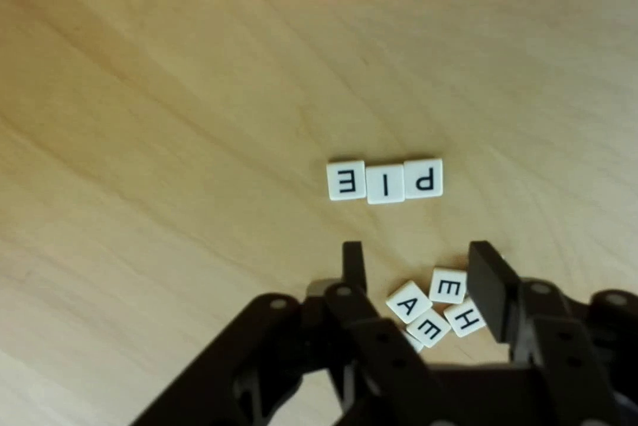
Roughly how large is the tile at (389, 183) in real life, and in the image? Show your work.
Real size ≈ 1.8 cm
Opposite edges: (366, 185), (403, 183)
Size in the image = √((403 - 366)² + (185 - 183)²) = 37 px
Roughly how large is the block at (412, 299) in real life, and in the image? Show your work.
Real size ≈ 1.9 cm
Opposite edges: (395, 313), (422, 291)
Size in the image = √((422 - 395)² + (313 - 291)²) = 35 px
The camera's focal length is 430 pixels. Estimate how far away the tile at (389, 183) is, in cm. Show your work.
Distance = focal length × real size / size in the image = 430 × 1.8 / 37 = 20.9 cm
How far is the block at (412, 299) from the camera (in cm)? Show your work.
Distance = focal length × real size / size in the image = 430 × 1.9 / 35 = 23.3 cm
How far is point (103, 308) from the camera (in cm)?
24.3
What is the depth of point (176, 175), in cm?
21.8
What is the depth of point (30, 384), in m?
0.260
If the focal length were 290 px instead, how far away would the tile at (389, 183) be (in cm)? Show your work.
Distance = focal length × real size / size in the image = 290 × 1.8 / 37 = 14.1 cm
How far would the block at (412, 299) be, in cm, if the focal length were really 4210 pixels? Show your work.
Distance = focal length × real size / size in the image = 4210 × 1.9 / 35 = 228.5 cm
